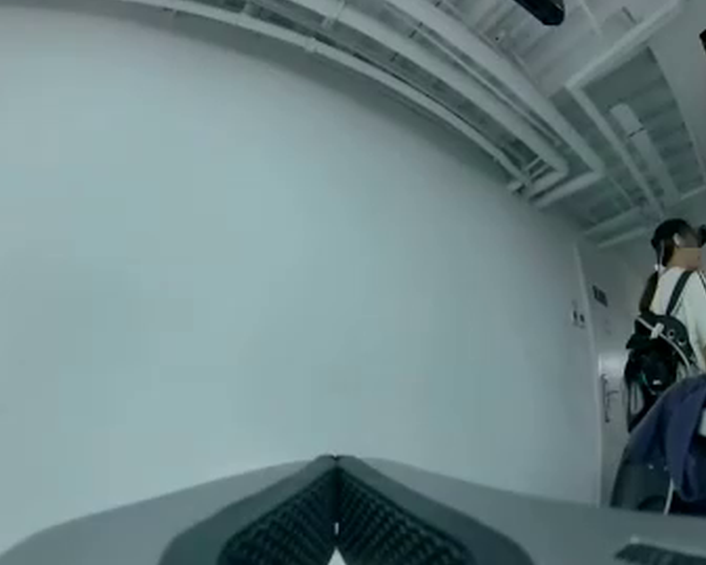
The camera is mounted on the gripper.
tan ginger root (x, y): not in the image
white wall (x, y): 183,244
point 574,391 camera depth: 61 inches
